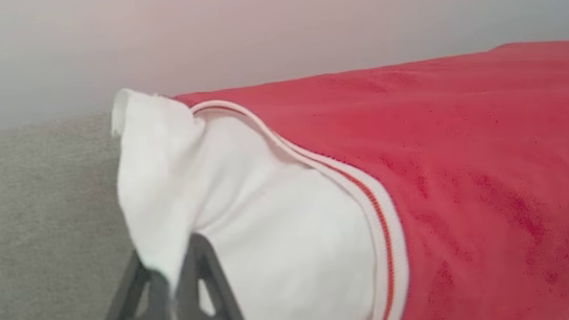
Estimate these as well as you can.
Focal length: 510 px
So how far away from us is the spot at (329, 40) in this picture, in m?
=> Depth: 0.482 metres.
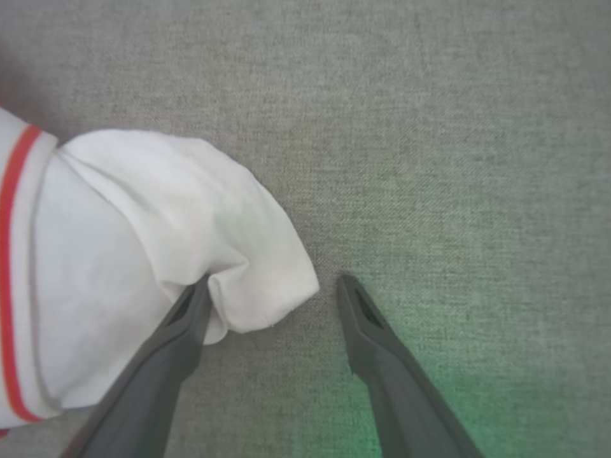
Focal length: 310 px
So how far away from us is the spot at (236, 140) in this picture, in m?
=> Depth: 0.106 metres.
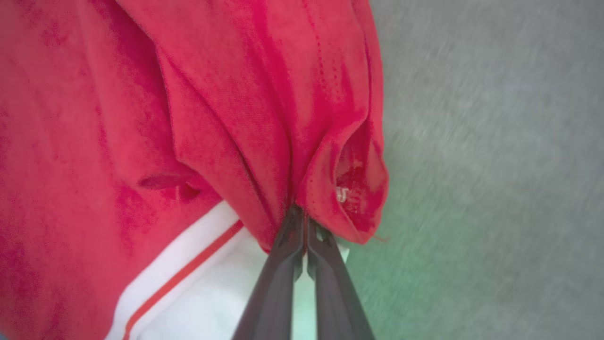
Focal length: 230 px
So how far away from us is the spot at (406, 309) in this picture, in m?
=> Depth: 0.103 metres.
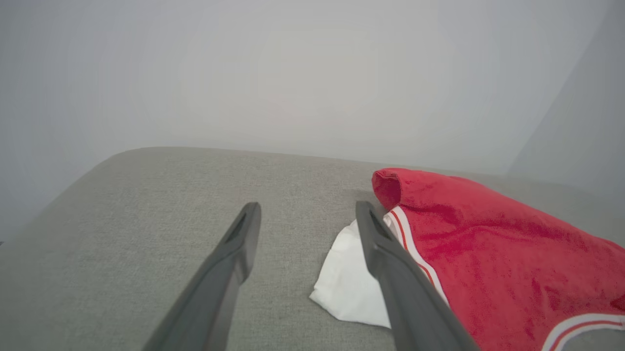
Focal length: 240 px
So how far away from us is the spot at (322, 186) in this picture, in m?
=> Depth: 0.351 metres.
